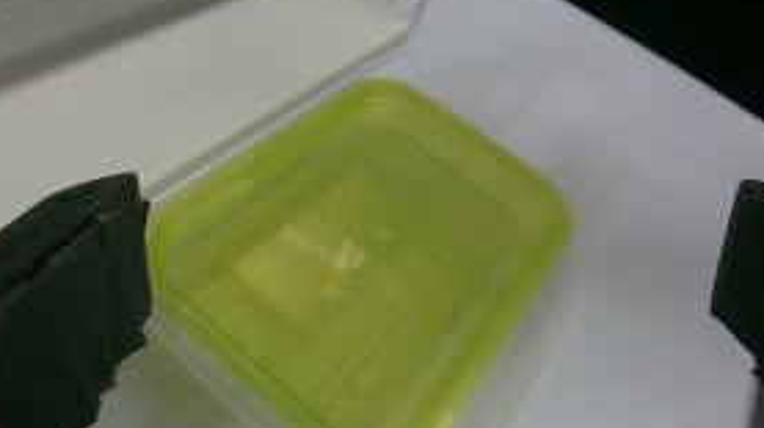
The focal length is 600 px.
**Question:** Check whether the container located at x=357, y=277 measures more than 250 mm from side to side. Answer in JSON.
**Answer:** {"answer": false}

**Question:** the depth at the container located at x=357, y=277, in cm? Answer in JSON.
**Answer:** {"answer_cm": 25.1}

